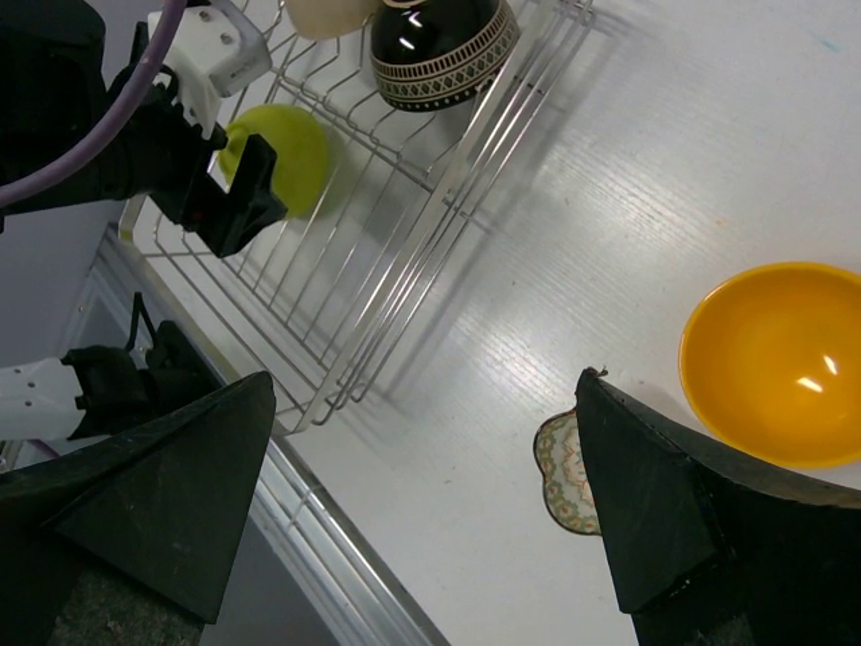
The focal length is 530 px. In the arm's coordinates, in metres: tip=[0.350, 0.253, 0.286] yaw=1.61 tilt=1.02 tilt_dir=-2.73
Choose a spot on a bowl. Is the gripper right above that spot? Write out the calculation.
Bowl: pixel (770, 353)
Spot straight below the gripper: (630, 360)
Offset right in the picture ≈ 0.086 m
Offset up in the picture ≈ 0.007 m
Picture right, in the arm's axes = (cos(yaw), sin(yaw)) = (cos(1.61), sin(1.61)) = (-0.039, 0.999)
Picture up, in the arm's axes = (-sin(yaw), cos(yaw)) = (-0.999, -0.039)
Move = offset right × picture right + offset up × picture up = 0.086 × (-0.039, 0.999) + 0.007 × (-0.999, -0.039) = (-0.010, 0.086) m
Target = tip + move = (0.350, 0.253) + (-0.010, 0.086) = (0.340, 0.339) m
Distance to move = √((-0.010)² + 0.086²) = 0.087 m
Lined up (within 0.02 m)? 0.087 ≥ 0.02, so no
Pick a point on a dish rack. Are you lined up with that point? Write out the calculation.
Dish rack: pixel (315, 303)
Spot straight below the gripper: (630, 360)
Offset right in the picture ≈ -0.306 m
Offset up in the picture ≈ 0.051 m
Picture right, in the arm's axes = (cos(yaw), sin(yaw)) = (cos(1.61), sin(1.61)) = (-0.039, 0.999)
Picture up, in the arm's axes = (-sin(yaw), cos(yaw)) = (-0.999, -0.039)
Move = offset right × picture right + offset up × picture up = -0.306 × (-0.039, 0.999) + 0.051 × (-0.999, -0.039) = (-0.039, -0.308) m
Target = tip + move = (0.350, 0.253) + (-0.039, -0.308) = (0.311, -0.055) m
Distance to move = √((-0.039)² + (-0.308)²) = 0.310 m
Lined up (within 0.02 m)? 0.310 ≥ 0.02, so no
